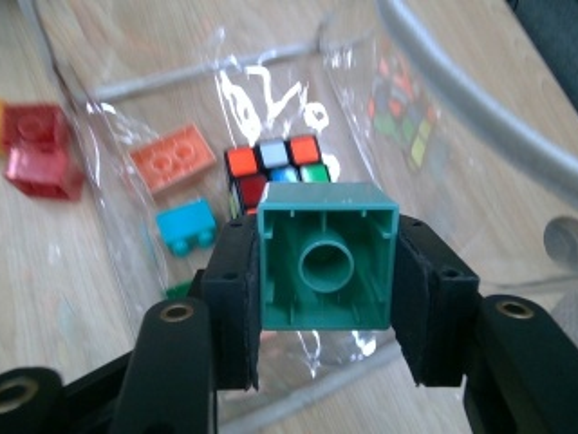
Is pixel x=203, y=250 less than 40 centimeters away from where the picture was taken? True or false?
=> true
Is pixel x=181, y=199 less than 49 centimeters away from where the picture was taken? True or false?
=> true
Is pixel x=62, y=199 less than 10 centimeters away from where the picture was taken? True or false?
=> false
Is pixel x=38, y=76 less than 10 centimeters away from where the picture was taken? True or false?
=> false
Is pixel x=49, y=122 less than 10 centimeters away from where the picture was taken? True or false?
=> false
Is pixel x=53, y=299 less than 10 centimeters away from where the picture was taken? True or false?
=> false
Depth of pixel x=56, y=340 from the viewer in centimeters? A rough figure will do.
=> 23 centimeters
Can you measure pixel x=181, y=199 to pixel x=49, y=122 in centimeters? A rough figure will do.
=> 9 centimeters
